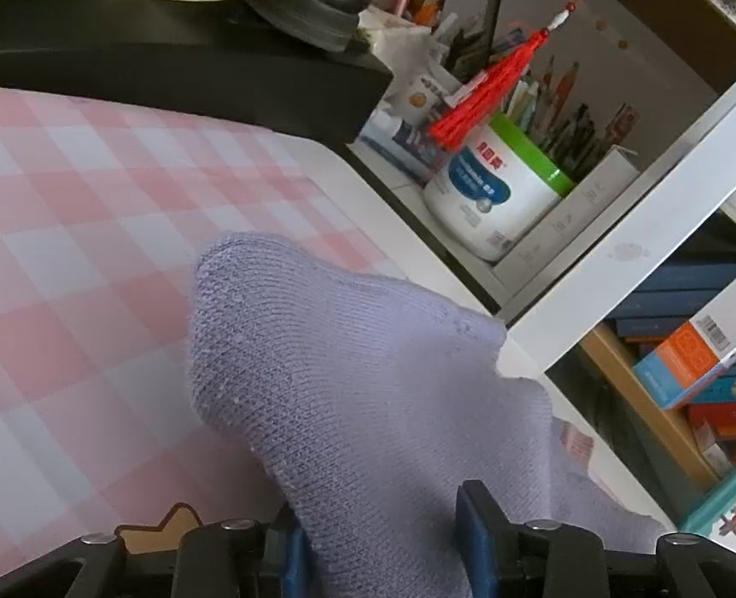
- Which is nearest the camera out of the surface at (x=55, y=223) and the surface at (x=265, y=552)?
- the surface at (x=265, y=552)
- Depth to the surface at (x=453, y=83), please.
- ~58.6 centimeters
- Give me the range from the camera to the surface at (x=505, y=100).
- ~56.7 centimeters
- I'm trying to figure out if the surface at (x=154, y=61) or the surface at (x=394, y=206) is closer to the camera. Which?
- the surface at (x=154, y=61)
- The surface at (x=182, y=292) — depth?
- ~20.4 centimeters
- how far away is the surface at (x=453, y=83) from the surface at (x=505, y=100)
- ~5.4 centimeters
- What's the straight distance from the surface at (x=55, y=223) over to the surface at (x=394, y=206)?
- ~33.3 centimeters
